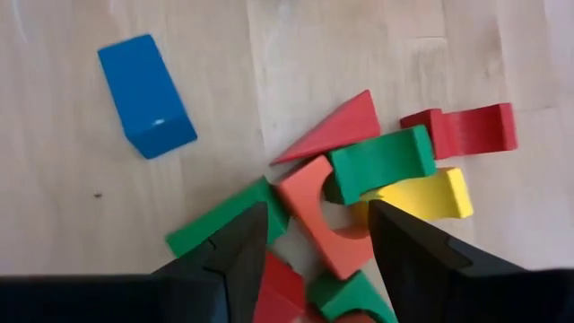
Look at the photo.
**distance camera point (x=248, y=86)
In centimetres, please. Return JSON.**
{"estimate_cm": 17.1}

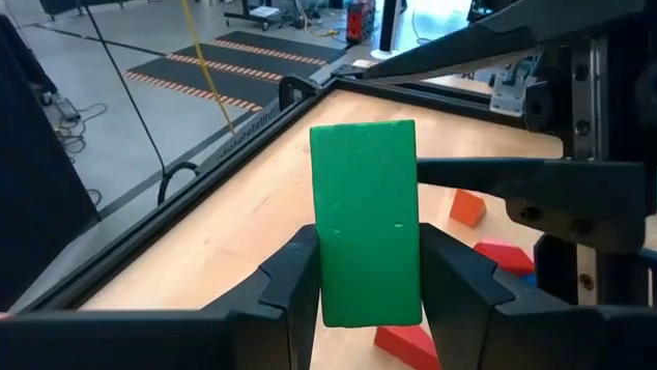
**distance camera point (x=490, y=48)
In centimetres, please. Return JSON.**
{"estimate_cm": 10.8}

